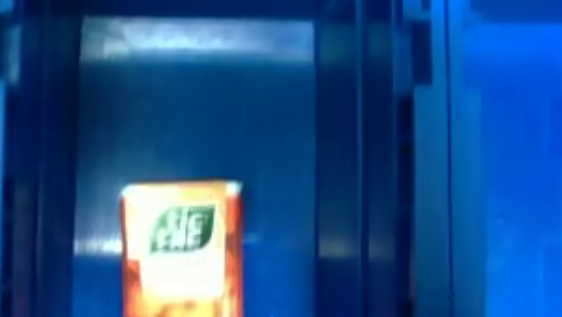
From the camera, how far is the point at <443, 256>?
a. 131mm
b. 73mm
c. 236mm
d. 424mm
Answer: a
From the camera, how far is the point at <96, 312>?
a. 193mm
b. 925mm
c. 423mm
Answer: a
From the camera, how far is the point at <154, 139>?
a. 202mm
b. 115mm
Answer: a
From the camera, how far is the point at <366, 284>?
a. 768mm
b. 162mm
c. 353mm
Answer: b
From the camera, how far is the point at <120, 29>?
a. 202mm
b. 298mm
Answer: a
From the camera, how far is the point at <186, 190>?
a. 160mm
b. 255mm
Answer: a
